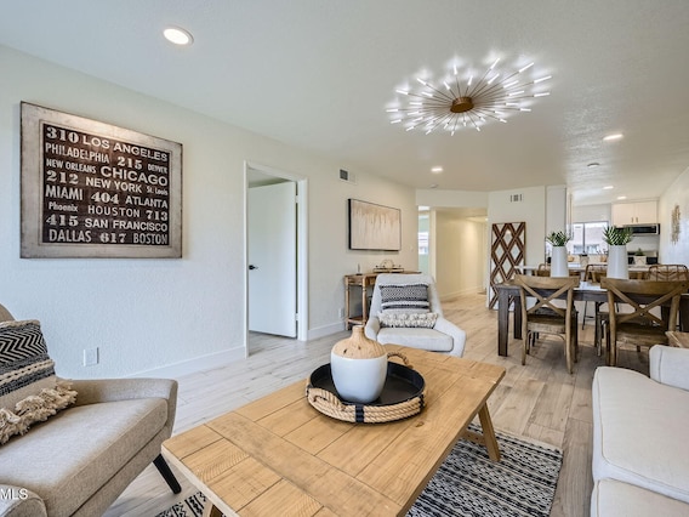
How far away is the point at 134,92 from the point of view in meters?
2.45

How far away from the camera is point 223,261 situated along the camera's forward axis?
121 inches

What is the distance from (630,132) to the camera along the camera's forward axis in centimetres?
345

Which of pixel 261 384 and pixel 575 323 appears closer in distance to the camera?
pixel 261 384

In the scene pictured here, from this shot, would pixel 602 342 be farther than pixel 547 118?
Yes

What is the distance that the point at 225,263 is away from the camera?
3.08m

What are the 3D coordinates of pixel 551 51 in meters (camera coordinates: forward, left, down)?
(2.06, -1.26, -1.27)

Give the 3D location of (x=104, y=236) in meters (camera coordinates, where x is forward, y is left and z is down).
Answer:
(2.24, 1.71, -0.16)

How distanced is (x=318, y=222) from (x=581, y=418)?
3.05 meters

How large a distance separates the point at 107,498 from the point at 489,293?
6487 mm

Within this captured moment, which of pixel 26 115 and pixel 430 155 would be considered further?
pixel 430 155

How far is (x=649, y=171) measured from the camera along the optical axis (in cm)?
512

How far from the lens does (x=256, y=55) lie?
2.04 metres

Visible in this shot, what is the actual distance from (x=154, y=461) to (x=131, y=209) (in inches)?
70.3

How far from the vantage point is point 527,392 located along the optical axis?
98.9 inches

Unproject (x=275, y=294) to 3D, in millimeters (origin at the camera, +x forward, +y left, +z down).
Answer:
(4149, 895, 459)

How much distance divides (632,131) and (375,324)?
10.7 feet

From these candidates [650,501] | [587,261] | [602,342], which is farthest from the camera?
[587,261]

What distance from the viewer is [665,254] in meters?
6.91

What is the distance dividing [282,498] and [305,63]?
2.32 m

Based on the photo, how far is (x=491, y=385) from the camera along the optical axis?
1434mm

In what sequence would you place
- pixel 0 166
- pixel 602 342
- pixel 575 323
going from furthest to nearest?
pixel 602 342 → pixel 575 323 → pixel 0 166

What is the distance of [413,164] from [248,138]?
7.64ft
